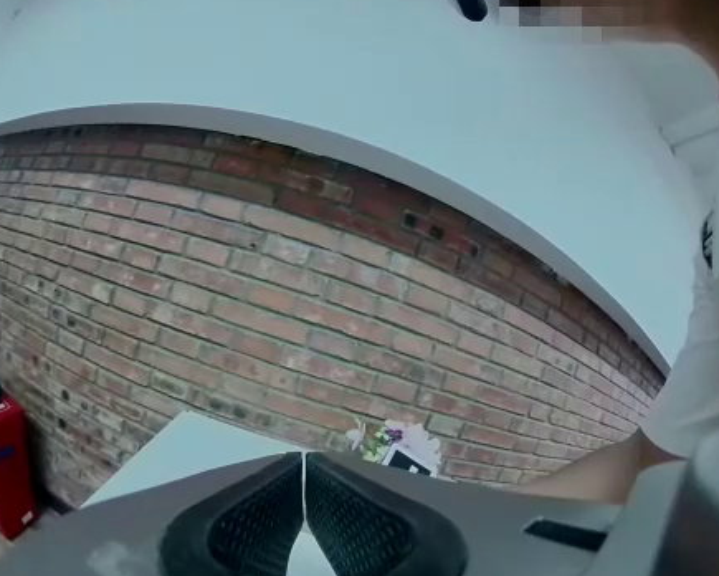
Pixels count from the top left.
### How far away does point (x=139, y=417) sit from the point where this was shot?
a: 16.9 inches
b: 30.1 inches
a

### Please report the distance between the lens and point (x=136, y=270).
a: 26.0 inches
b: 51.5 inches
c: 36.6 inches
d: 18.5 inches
d

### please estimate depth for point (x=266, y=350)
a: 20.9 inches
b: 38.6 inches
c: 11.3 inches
a

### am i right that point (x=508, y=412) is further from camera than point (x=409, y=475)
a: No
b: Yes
b

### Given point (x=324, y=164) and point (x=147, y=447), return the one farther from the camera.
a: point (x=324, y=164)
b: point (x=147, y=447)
a

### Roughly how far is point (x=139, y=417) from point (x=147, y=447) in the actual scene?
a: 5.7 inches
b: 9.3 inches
b

